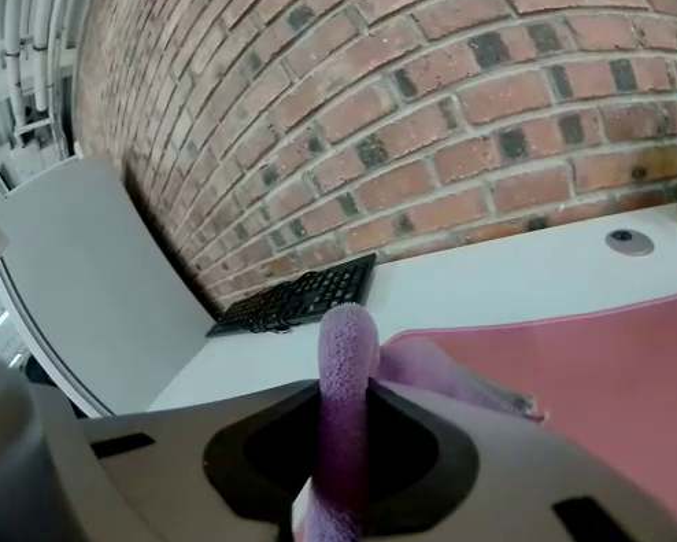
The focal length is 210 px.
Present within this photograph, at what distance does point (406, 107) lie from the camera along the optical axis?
0.214 meters

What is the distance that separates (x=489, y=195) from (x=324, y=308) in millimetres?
267

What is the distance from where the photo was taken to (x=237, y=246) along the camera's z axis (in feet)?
1.689

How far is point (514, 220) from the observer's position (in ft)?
0.745

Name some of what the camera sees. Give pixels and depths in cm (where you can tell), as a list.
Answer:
- purple cloth (344, 379): 8.9 cm
- brick wall (457, 83)

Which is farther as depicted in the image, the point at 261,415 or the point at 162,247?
the point at 162,247

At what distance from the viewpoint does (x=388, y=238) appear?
33.0cm

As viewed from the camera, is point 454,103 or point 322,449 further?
point 454,103

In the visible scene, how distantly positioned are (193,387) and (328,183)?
426mm

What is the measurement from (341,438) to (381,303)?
18.4 centimetres

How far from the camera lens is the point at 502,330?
0.439 feet

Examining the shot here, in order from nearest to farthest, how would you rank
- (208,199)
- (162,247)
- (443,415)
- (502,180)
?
1. (443,415)
2. (502,180)
3. (208,199)
4. (162,247)

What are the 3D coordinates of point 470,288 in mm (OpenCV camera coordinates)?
(139, 18, 193)

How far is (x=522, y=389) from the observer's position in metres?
0.094

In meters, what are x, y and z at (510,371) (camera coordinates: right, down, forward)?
(0.115, 0.067, 0.105)

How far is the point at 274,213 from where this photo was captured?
0.402m

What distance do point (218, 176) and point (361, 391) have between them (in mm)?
500

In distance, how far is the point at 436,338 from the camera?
16.3 cm
